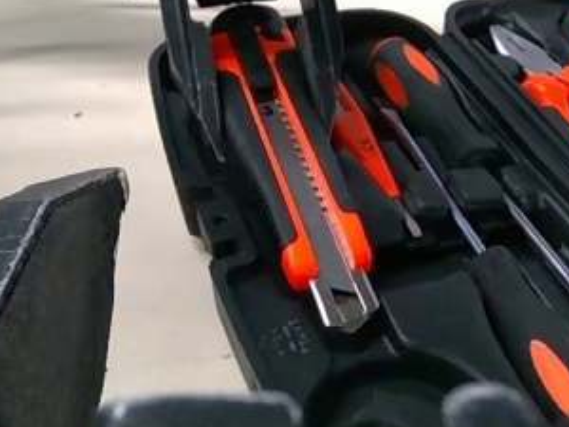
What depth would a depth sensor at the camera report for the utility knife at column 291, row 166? Roughly 257 millimetres.
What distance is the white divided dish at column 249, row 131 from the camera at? Not in view.
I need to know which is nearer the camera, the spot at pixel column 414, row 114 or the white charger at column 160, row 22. Not in view.
